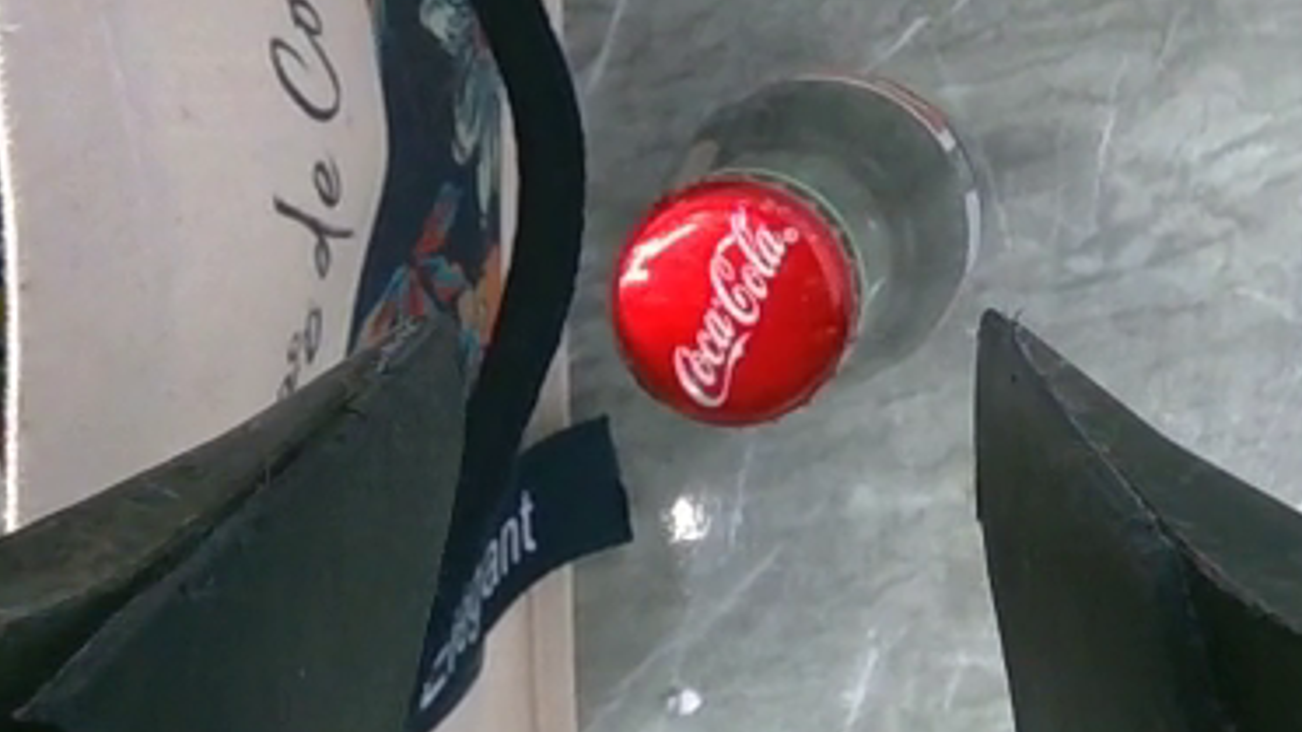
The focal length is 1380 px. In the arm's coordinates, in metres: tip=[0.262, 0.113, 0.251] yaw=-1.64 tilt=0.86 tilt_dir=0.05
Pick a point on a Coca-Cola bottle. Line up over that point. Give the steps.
Coca-Cola bottle: pixel (806, 250)
Going straight down, the gripper lands at: (708, 351)
Offset right in the picture ≈ 0.011 m
Offset up in the picture ≈ 0.012 m
Picture right, in the arm's axes = (cos(yaw), sin(yaw)) = (cos(-1.64), sin(-1.64)) = (-0.069, -0.998)
Picture up, in the arm's axes = (-sin(yaw), cos(yaw)) = (0.998, -0.069)
Move = offset right * picture right + offset up * picture up = 0.011 * (-0.069, -0.998) + 0.012 * (0.998, -0.069) = (0.011, -0.012) m
Target = tip + move = (0.262, 0.113) + (0.011, -0.012) = (0.273, 0.101) m
Length of the move = sqrt(0.011^2 + (-0.012)^2) = 0.016 m
Already lined up (within 0.02 m)? 0.016 < 0.02, so yes
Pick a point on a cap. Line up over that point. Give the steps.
Cap: pixel (736, 278)
Going straight down, the gripper lands at: (708, 351)
Offset right in the picture ≈ 0.003 m
Offset up in the picture ≈ 0.008 m
Picture right, in the arm's axes = (cos(yaw), sin(yaw)) = (cos(-1.64), sin(-1.64)) = (-0.069, -0.998)
Picture up, in the arm's axes = (-sin(yaw), cos(yaw)) = (0.998, -0.069)
Move = offset right * picture right + offset up * picture up = 0.003 * (-0.069, -0.998) + 0.008 * (0.998, -0.069) = (0.008, -0.004) m
Target = tip + move = (0.262, 0.113) + (0.008, -0.004) = (0.270, 0.109) m
Length of the move = sqrt(0.008^2 + (-0.004)^2) = 0.009 m
Already lined up (within 0.02 m)? 0.009 < 0.02, so yes
